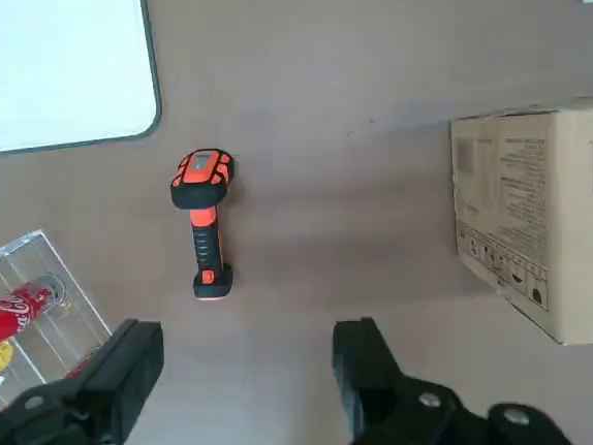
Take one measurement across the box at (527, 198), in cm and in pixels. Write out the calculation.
Actual size ~ 19.8 cm
Edge pixels: (527, 109), (527, 316)
Apparent size = 316 - 109 = 207 px
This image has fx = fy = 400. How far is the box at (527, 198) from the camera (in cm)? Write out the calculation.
Depth = focal length * actual size / apparent size = 400 * 19.8 / 207 = 38.3 cm
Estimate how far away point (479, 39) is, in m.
0.52
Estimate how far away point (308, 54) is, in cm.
53.6
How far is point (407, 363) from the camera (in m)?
0.61
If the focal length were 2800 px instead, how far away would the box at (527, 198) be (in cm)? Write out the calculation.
Depth = focal length * actual size / apparent size = 2800 * 19.8 / 207 = 267.8 cm
